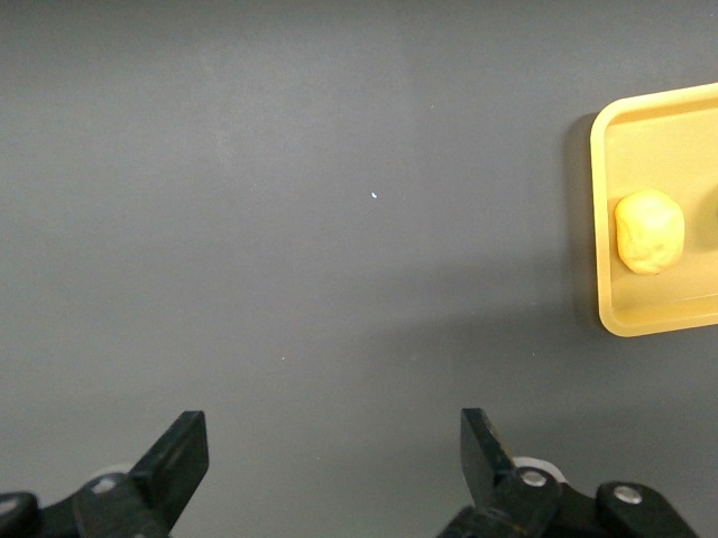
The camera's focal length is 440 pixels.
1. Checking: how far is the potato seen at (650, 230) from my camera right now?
~447 millimetres
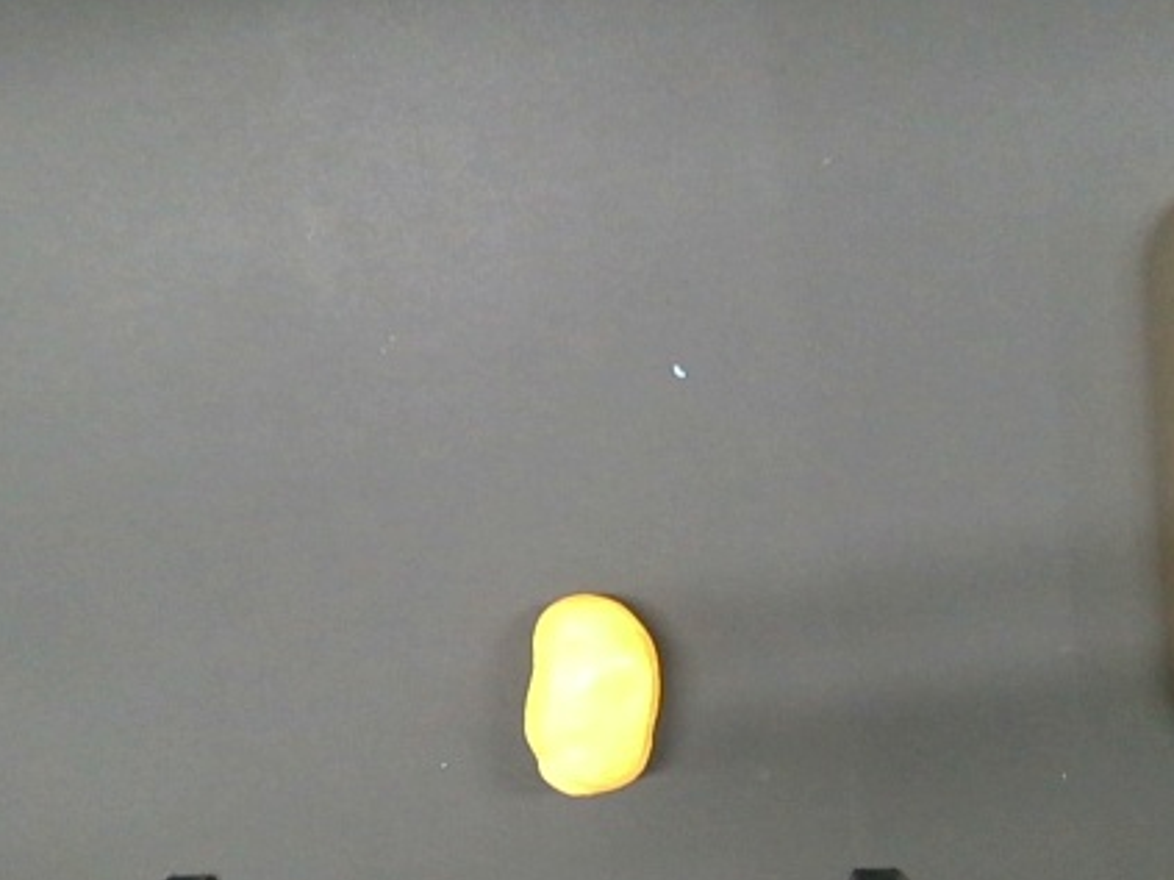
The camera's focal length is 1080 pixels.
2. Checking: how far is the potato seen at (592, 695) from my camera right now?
~478 millimetres
